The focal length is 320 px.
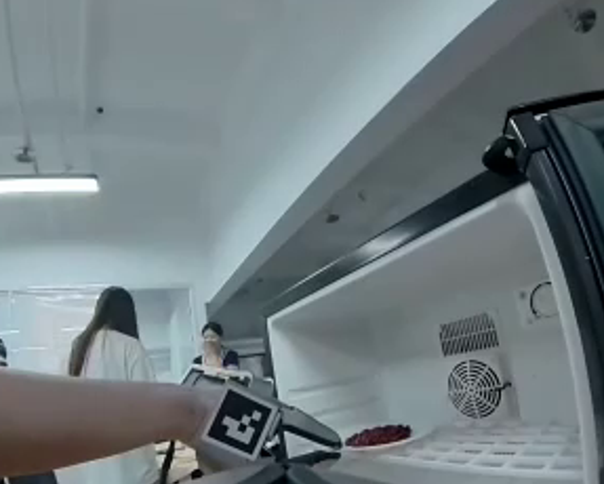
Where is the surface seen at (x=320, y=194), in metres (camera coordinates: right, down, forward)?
(0.114, -0.287, 1.946)

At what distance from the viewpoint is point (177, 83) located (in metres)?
2.70

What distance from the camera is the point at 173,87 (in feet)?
8.97

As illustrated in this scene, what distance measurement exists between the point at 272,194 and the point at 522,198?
215.6cm

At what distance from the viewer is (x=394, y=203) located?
366.6 cm

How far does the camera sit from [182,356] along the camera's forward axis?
3392 mm

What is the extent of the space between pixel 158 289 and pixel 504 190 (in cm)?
376.9

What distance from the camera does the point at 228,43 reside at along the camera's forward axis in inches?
97.61

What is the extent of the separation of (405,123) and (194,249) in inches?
121.15

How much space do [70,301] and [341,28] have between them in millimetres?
3491

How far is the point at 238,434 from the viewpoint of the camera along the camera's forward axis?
0.23 m

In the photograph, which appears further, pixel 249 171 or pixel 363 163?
pixel 249 171

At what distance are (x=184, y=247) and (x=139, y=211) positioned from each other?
0.70m

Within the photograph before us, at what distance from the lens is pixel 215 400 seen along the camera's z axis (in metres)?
0.24

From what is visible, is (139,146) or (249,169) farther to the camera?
(139,146)

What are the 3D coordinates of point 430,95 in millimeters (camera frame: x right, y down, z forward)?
(534, -630, 1295)

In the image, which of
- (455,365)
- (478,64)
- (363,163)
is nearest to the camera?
(455,365)

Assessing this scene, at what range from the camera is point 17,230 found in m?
2.91

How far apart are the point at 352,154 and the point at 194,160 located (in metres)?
2.46

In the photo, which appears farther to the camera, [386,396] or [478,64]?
[478,64]

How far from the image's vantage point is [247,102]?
8.939ft

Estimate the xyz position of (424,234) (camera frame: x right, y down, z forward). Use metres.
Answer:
(0.096, -0.008, 0.247)

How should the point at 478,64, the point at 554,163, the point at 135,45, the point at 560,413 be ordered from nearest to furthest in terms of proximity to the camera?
the point at 554,163, the point at 560,413, the point at 478,64, the point at 135,45
